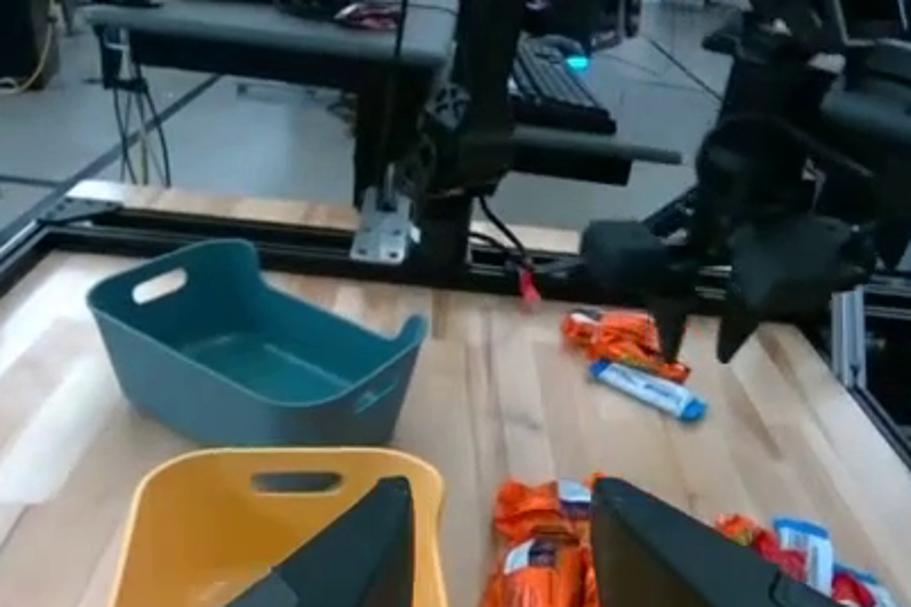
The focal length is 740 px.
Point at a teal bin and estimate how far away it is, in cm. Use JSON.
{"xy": [298, 371], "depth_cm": 55.7}
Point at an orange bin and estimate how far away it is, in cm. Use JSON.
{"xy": [216, 530], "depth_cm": 37.6}
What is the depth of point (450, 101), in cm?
60.7
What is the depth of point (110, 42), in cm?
97.5
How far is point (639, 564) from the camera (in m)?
0.086
